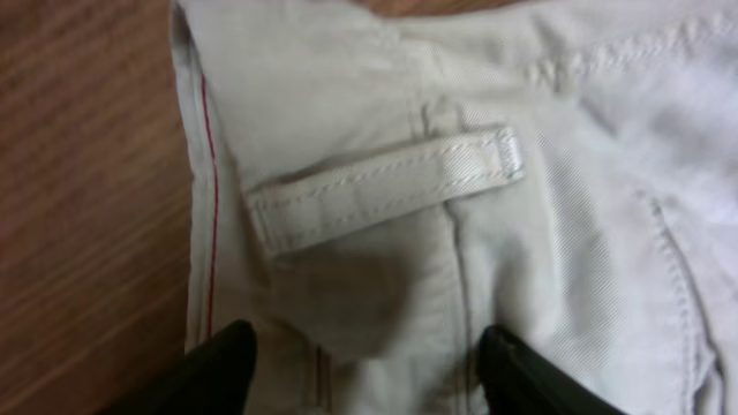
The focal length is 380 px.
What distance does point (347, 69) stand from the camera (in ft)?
0.309

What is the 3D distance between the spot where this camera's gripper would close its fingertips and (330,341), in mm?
10

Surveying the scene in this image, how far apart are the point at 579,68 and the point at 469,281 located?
0.226 ft

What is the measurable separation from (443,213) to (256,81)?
55mm

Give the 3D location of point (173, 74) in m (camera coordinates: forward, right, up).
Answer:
(0.126, -0.067, 0.046)

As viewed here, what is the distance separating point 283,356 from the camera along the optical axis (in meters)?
0.103

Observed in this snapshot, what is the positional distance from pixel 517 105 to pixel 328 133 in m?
0.051

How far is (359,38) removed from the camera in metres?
0.096

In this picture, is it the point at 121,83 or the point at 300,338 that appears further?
the point at 121,83

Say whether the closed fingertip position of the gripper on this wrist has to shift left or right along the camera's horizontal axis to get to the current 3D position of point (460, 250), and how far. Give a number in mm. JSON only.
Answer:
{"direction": "right", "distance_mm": 22}

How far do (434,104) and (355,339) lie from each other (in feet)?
0.206

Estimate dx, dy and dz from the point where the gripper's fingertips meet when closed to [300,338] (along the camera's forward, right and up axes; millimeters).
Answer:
(7, -18, -2)

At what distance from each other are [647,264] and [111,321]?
15.5 cm

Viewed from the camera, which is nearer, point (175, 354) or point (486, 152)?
point (486, 152)

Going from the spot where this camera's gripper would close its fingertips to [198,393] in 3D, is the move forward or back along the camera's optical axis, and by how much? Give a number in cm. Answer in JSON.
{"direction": "back", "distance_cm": 2.9}

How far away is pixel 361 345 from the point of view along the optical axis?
9.5cm

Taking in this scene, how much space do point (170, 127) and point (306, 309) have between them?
3.04 inches

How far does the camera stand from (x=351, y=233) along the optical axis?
0.296ft

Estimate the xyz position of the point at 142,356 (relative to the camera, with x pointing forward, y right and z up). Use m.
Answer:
(0.114, -0.070, -0.046)

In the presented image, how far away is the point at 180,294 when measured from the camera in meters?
0.117

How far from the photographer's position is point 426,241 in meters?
0.089

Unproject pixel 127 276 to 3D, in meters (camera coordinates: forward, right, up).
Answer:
(0.117, -0.076, -0.021)

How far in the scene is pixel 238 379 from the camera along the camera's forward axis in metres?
0.085

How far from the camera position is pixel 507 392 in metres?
0.079
